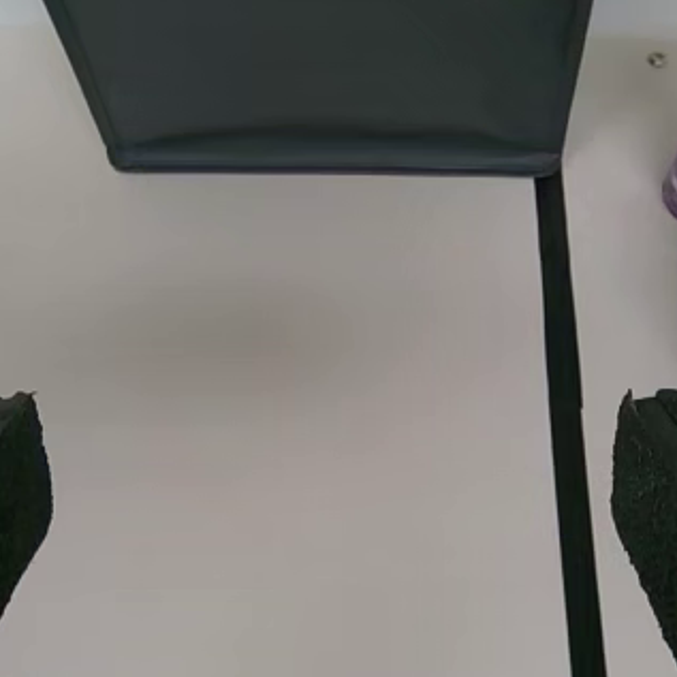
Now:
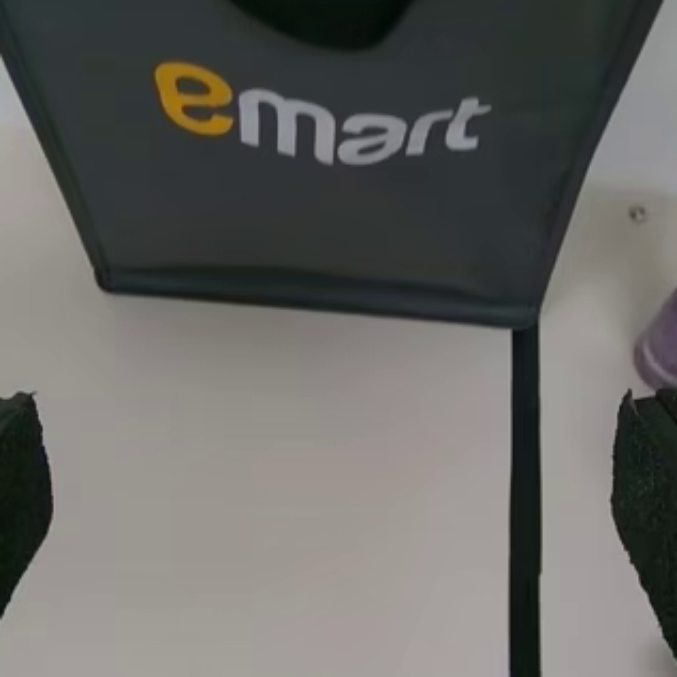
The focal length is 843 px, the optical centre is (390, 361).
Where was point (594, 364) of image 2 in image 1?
[622, 205]
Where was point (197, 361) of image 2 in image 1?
[216, 229]
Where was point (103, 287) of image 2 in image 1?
[116, 166]
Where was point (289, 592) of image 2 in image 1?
[325, 440]
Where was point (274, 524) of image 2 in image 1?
[305, 377]
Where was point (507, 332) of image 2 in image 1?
[529, 180]
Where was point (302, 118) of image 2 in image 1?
out of view
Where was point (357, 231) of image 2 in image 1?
[367, 63]
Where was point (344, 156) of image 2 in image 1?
out of view
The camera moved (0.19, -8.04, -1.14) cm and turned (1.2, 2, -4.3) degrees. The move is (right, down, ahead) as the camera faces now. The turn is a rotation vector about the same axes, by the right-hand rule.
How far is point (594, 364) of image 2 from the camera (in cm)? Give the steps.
Same point in image 1: (622, 205)
Lens distortion: small
With the camera's turn undone = (622, 205) rotated by (-1.2, -2, 4.3) degrees = (600, 241)
Disparity in y = 241 - 364 = -123 px
Pixels from centre = 241 - 361 = -120 px
Depth = (focal length · move down - pixels from centre · move ahead) / disparity = (843 · (-8.04) - (-120) · (-1.14)) / (-123) = (-6777.72 - 136.8) / (-123) = -6914.52 / (-123) = 56.2 cm
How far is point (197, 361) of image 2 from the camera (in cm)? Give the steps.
Same point in image 1: (216, 229)
Lens distortion: small
With the camera's turn undone = (216, 229) rotated by (-1.2, -2, 4.3) degrees = (196, 232)
Disparity in y = 232 - 361 = -129 px
Pixels from centre = 232 - 361 = -129 px
Depth = (focal length · move down - pixels from centre · move ahead) / disparity = (843 · (-8.04) - (-129) · (-1.14)) / (-129) = (-6777.72 - 147.06) / (-129) = -6924.78 / (-129) = 53.7 cm
